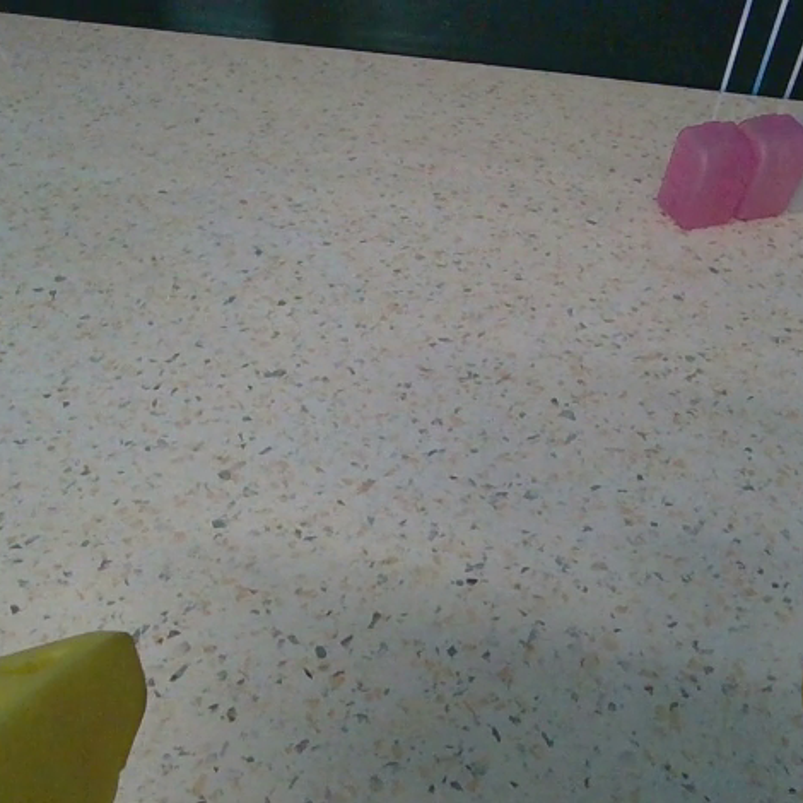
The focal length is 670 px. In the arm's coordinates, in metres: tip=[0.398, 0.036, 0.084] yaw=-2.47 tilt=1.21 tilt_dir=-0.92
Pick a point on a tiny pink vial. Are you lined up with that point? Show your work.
Tiny pink vial: at (711, 166)
Where the gripper would land if it went straight down: (457, 801)
Error right in the picture: about 0.104 m
Error up in the picture: about 0.225 m
Picture right, in the arm's axes = (cos(yaw), sin(yaw)) = (cos(-2.47), sin(-2.47)) = (-0.783, -0.622)
Picture up, in the arm's axes = (-sin(yaw), cos(yaw)) = (0.622, -0.783)
Move = error right * picture right + error up * picture up = 0.104 * (-0.783, -0.622) + 0.225 * (0.622, -0.783) = (0.059, -0.241) m
Goal = tip + move = (0.398, 0.036) + (0.059, -0.241) = (0.457, -0.205) m
Distance to move = sqrt(0.059^2 + (-0.241)^2) = 0.248 m
Lined up (within 0.02 m)? 0.248 >= 0.02, so no
